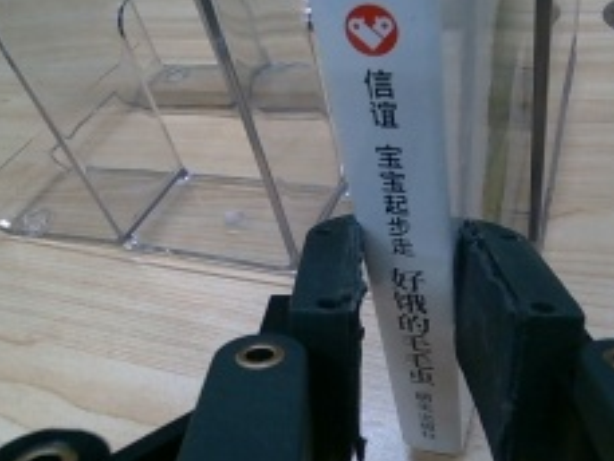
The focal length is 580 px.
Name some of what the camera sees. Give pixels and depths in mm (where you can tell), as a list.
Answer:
- white book (398, 180): 88 mm
- clear acrylic rack (130, 116)

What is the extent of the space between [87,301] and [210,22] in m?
0.134

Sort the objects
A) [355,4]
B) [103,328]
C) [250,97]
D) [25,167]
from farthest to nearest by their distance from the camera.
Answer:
[25,167] → [103,328] → [250,97] → [355,4]

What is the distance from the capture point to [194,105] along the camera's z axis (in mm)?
323

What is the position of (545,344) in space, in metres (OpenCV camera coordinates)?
(0.030, 0.014, 0.071)

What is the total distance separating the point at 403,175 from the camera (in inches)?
3.42

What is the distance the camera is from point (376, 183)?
8.9cm

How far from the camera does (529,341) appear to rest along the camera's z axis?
0.233 ft

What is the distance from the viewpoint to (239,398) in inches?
2.55

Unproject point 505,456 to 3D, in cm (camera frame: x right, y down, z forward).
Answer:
(2.8, 3.2, 7.8)

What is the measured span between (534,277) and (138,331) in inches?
6.66

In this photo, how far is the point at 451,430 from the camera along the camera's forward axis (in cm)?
14.4

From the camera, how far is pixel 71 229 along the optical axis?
0.880ft

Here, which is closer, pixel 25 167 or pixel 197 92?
pixel 25 167

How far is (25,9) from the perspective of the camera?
0.191 m

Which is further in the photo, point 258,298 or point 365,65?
point 258,298

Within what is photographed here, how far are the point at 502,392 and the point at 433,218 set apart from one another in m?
0.029

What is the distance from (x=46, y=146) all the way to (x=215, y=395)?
0.883ft
